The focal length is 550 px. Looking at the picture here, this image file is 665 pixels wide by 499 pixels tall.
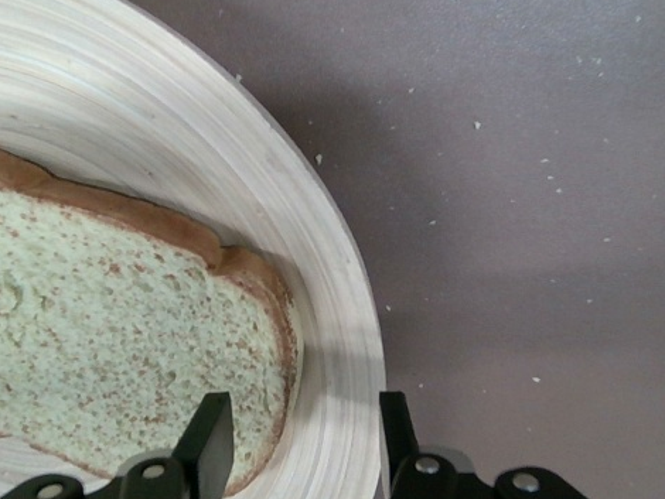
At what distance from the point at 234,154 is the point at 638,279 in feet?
0.520

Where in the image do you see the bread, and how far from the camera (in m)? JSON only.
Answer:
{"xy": [81, 320], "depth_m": 0.190}

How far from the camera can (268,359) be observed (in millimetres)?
180

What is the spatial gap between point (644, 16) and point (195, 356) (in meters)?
0.190

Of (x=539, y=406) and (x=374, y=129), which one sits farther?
(x=539, y=406)

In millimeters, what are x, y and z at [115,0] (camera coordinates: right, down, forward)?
(-61, -70, 149)

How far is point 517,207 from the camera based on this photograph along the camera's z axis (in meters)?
0.203

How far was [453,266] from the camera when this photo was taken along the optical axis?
0.213 metres

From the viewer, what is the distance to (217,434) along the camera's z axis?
0.146 m

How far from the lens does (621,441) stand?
0.231 meters

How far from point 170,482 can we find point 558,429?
6.90 inches

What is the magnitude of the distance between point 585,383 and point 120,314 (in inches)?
7.13

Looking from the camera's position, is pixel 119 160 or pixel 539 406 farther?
pixel 539 406

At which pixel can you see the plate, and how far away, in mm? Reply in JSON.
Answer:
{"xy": [140, 91], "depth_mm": 168}

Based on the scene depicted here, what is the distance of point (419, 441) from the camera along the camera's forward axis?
240 millimetres

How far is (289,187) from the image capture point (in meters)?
0.165

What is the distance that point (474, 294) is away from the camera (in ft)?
0.707

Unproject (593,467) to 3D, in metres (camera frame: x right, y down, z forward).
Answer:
(0.112, 0.093, 0.236)

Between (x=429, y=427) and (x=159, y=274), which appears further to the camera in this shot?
(x=429, y=427)
